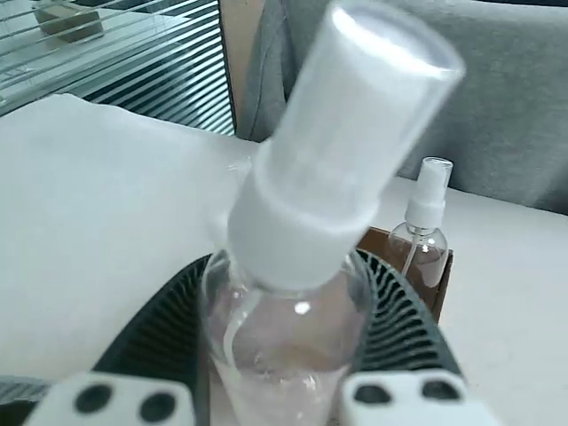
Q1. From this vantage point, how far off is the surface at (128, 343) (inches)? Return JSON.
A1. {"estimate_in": 3.5}

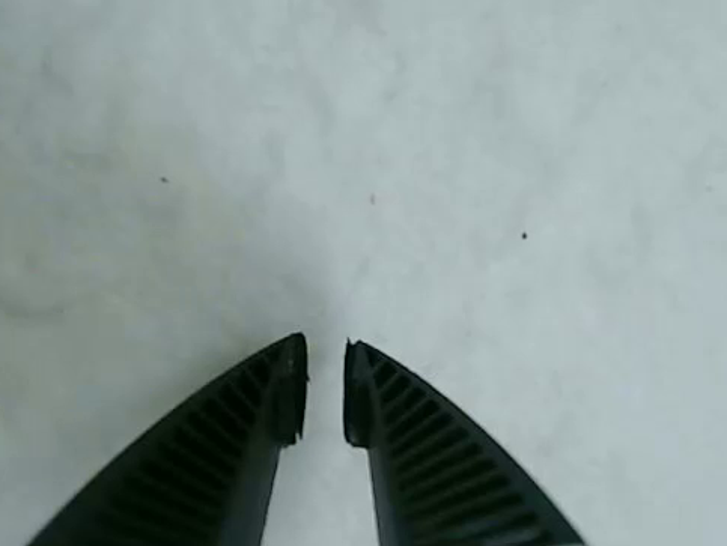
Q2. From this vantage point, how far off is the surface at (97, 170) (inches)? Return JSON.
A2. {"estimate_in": 5.0}

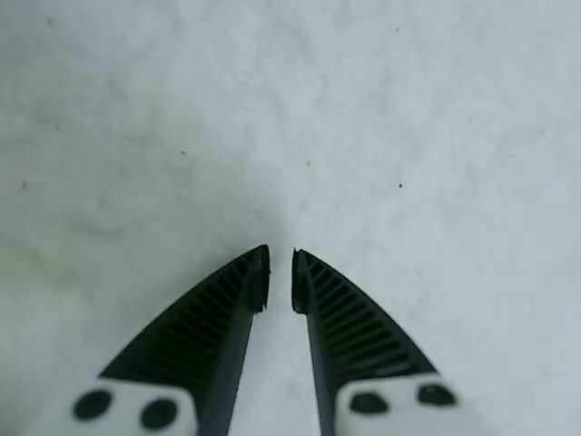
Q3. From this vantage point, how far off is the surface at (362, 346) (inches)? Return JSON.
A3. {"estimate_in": 3.5}

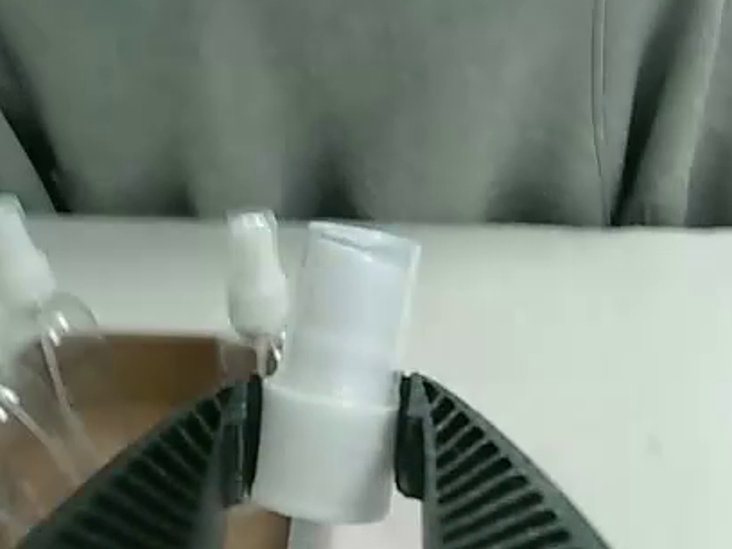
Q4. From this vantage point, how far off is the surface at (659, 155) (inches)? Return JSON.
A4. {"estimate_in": 19.8}

